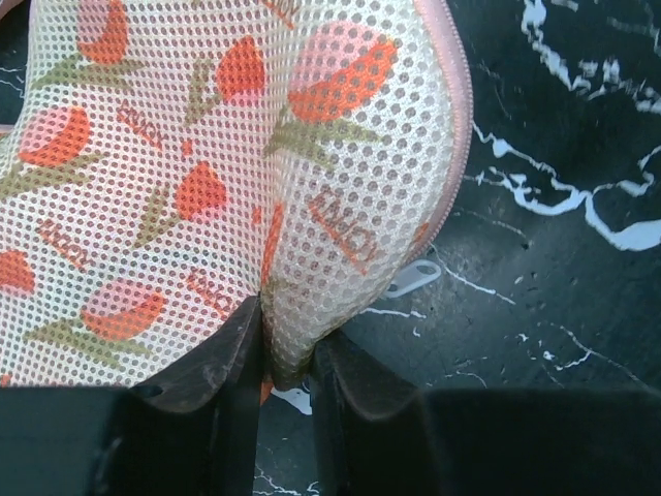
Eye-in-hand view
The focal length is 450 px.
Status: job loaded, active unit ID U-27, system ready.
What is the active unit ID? U-27
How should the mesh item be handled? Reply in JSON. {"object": "printed mesh fabric item", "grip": "gentle but firm pinch on a gathered fold", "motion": "lift slowly", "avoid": "snagging or tearing the mesh"}
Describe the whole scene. Two dark gripper fingers hold a bunched part of a whitish mesh fabric item printed with red fruit-like shapes, green leaves and the word ENJOY. It has a pink edge, and a small pale piece with a slot sticks out from behind it. The surface below is black with white marble-like veins.
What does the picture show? A black gripper is pinching a pale mesh fabric item with a red and green print above a dark, white-veined surface.
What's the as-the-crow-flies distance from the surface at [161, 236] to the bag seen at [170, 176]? 2 cm
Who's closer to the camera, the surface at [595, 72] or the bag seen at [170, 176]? the bag seen at [170, 176]
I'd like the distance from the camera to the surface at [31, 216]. 16 cm
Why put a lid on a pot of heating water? A lid traps heat, so the water boils sooner and uses less energy.
